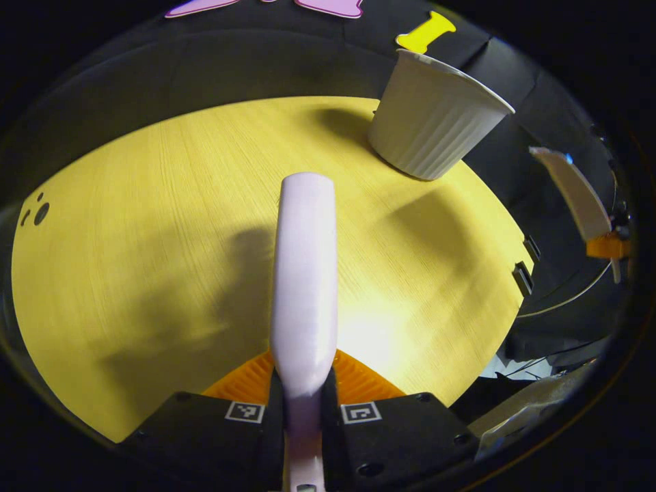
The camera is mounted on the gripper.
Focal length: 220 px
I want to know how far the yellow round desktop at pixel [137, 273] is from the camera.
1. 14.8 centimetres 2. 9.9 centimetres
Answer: 1
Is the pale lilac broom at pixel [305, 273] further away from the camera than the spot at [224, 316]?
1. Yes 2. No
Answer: 2
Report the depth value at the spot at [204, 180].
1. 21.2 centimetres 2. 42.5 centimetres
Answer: 1
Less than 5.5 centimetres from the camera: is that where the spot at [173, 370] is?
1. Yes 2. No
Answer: 2
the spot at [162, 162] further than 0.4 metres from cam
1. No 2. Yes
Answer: 1
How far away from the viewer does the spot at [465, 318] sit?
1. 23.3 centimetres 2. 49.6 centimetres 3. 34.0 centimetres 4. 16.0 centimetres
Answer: 1
